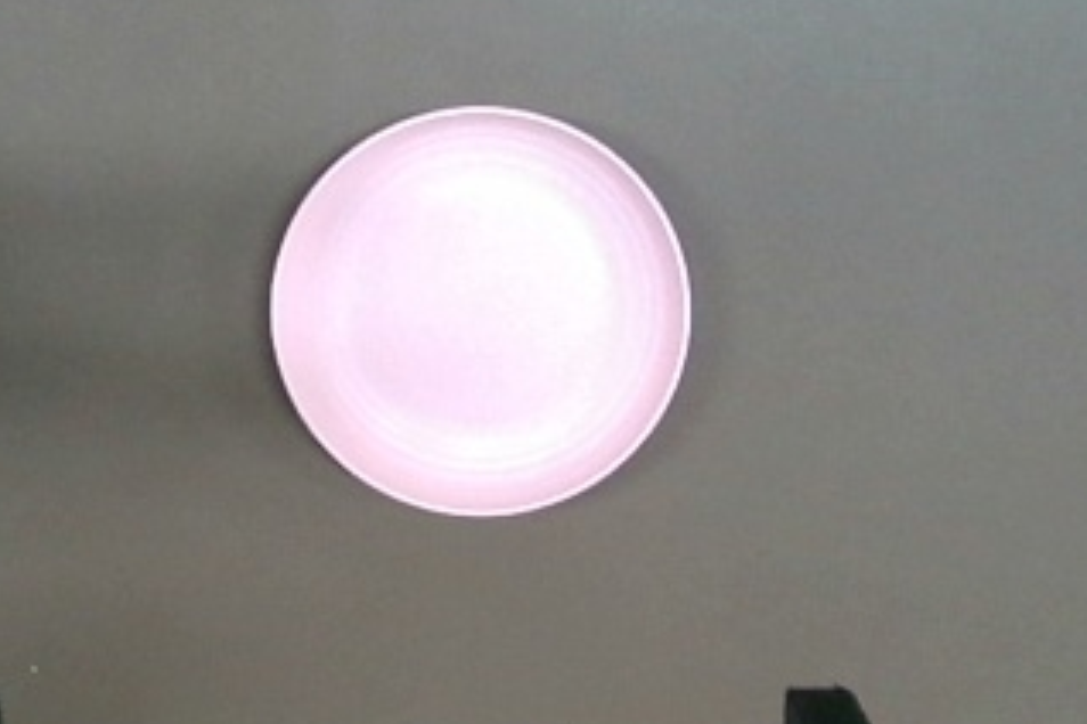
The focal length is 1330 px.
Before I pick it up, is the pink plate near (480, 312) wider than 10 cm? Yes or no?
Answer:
Yes
